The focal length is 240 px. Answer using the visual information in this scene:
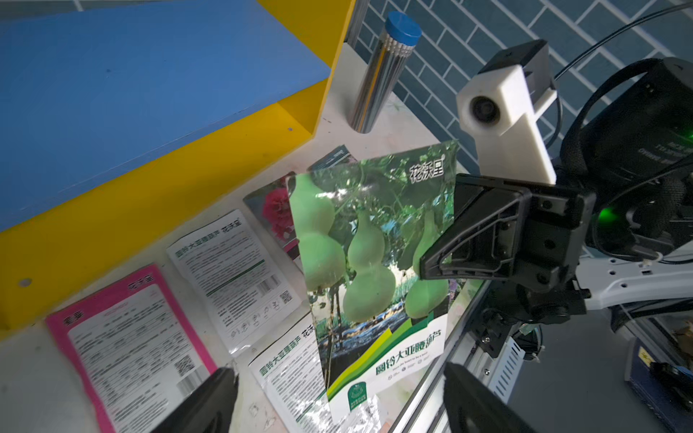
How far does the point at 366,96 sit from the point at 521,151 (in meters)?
0.419

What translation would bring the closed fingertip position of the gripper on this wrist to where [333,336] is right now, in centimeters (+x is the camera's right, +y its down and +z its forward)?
(-0.3, 1.2, 5.9)

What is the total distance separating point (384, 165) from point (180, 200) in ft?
1.134

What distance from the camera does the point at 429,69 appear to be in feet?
2.149

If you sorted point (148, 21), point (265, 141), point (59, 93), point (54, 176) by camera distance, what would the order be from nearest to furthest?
point (54, 176)
point (59, 93)
point (148, 21)
point (265, 141)

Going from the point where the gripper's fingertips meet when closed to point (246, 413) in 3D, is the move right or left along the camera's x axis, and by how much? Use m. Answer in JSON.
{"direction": "left", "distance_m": 0.111}

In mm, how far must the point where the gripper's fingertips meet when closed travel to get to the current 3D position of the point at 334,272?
53

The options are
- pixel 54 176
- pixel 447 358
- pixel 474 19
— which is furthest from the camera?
pixel 474 19

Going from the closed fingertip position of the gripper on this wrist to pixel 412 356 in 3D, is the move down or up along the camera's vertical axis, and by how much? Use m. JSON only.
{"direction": "down", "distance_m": 0.045}

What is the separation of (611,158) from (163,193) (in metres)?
0.496

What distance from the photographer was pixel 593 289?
1.119 ft

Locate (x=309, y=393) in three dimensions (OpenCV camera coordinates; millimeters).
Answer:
(-38, 200, 323)

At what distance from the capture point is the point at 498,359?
1.442 ft

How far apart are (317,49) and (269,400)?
484 millimetres

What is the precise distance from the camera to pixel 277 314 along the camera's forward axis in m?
0.348

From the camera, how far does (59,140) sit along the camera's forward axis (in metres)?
0.212

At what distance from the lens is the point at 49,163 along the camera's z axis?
20.2 centimetres

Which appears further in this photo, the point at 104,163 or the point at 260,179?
the point at 260,179

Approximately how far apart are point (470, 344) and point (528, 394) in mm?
130

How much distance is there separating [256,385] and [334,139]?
446 mm

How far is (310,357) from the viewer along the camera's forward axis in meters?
0.340

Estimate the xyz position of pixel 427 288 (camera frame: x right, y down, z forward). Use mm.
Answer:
(65, 39, 178)

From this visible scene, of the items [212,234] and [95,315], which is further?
[212,234]

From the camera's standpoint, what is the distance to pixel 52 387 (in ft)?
0.808

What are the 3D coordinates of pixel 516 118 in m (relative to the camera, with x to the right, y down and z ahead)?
(0.106, -0.063, 0.144)

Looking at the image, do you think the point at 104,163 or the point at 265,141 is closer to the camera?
the point at 104,163

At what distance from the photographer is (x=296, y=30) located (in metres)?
0.394
